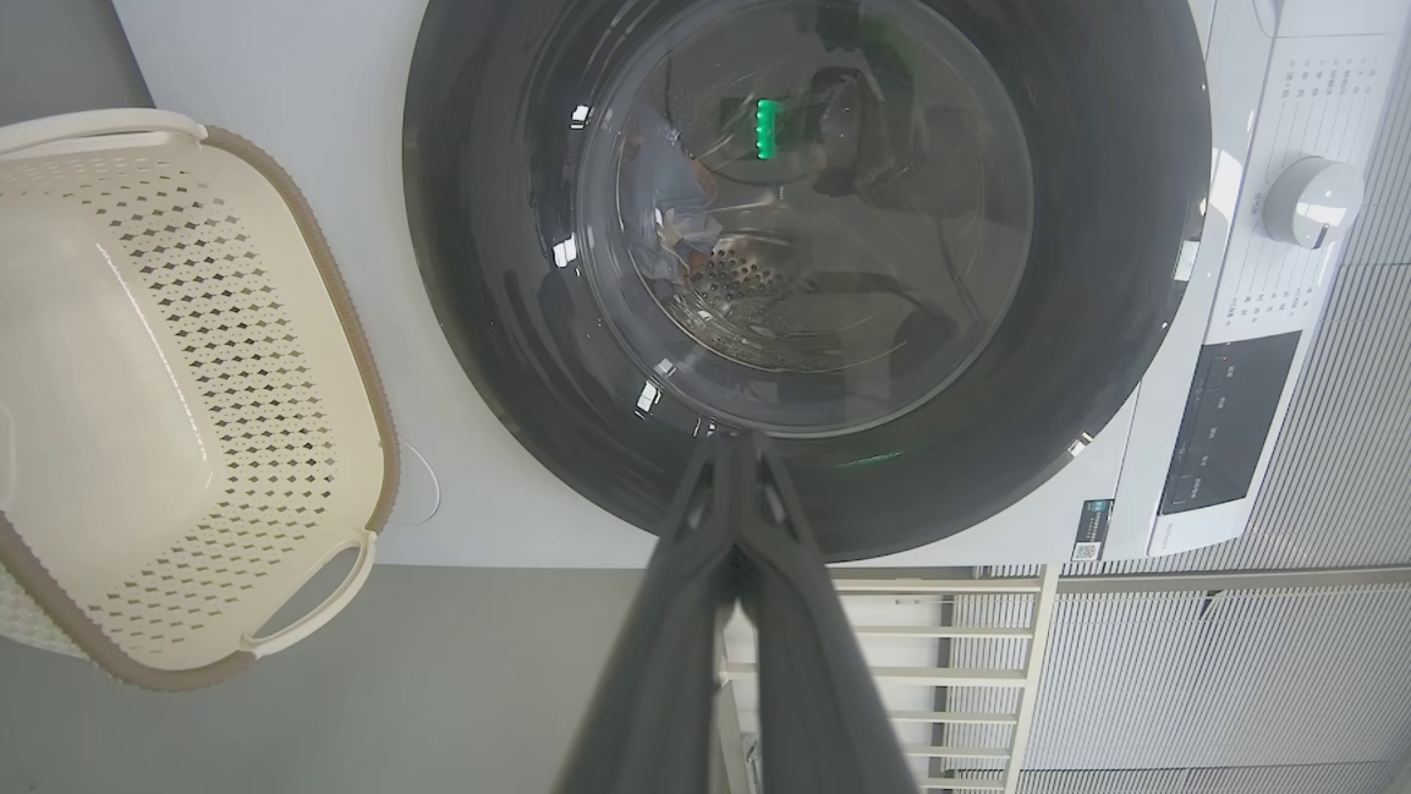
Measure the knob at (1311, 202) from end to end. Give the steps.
Physical span ~ 5.2 cm
Endpoints: (1280, 174), (1338, 226)
Span in pixels = sqrt((1338 - 1280)**2 + (226 - 174)**2) = 78 px
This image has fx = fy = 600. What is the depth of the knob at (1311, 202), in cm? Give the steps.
Depth = focal length * physical span / span in pixels = 600 * 5.2 / 78 = 40.0 cm
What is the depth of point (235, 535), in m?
0.43
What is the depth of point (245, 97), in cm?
39.3
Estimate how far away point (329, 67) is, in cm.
38.0
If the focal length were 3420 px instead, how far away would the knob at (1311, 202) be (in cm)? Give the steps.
Depth = focal length * physical span / span in pixels = 3420 * 5.2 / 78 = 228.0 cm
